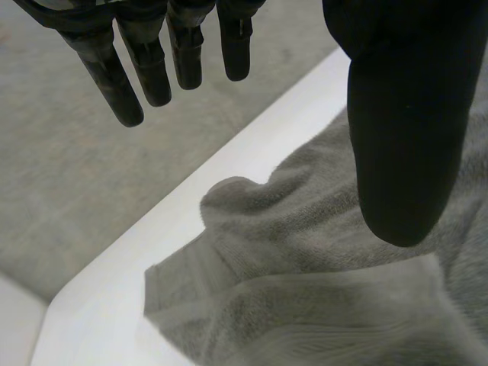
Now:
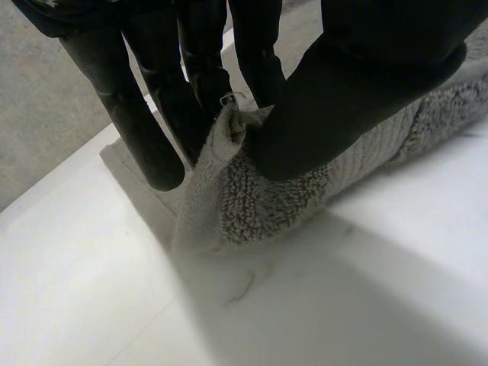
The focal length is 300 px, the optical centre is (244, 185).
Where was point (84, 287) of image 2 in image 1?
out of view
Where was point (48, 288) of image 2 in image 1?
out of view
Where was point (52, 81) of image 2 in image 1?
[105, 177]
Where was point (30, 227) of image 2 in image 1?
[83, 329]
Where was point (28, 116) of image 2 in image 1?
[84, 208]
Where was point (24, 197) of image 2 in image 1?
[78, 280]
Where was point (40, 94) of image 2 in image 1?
[94, 189]
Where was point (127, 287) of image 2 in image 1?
out of view
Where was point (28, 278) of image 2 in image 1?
out of view
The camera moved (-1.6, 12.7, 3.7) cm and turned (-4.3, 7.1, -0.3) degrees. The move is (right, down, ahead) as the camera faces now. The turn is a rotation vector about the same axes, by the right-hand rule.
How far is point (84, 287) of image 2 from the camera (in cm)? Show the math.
Same point in image 1: out of view, so can't triangulate
Estimated depth ≈ 22.7 cm
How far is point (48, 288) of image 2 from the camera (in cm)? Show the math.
Same point in image 1: out of view, so can't triangulate
Estimated depth ≈ 25.4 cm
